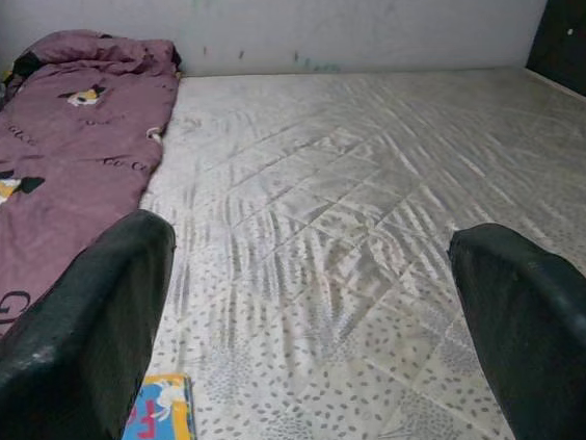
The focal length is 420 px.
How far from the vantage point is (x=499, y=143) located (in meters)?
1.060

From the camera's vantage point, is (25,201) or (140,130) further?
(140,130)

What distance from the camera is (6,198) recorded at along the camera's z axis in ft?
2.523

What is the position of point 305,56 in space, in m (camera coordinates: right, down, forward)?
(0.043, -0.556, 1.438)

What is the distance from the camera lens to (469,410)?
48.8 cm

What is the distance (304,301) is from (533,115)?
3.228 feet

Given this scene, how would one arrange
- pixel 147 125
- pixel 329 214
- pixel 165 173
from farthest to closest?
pixel 147 125 → pixel 165 173 → pixel 329 214

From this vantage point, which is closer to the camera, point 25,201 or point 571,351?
point 571,351

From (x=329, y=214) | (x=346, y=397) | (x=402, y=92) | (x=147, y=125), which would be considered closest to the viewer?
(x=346, y=397)

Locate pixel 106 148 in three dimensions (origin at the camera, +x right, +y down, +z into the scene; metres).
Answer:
(-0.413, -0.159, 0.919)

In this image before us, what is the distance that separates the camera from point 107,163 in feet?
2.859

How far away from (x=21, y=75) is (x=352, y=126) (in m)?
1.003

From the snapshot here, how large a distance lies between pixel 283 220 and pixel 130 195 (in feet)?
0.969

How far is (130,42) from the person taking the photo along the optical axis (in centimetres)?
127.3

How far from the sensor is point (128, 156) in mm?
894

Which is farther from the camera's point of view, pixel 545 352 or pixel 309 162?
pixel 309 162

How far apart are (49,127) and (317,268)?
76.1cm

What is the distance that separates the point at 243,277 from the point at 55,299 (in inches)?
23.27

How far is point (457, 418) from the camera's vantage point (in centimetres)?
48.0

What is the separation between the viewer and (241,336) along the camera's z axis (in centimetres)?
56.1

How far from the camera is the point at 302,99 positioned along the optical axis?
125.9 cm

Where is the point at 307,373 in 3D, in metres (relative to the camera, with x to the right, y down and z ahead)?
(0.017, 0.188, 0.519)

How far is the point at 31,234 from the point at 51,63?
2.669 ft
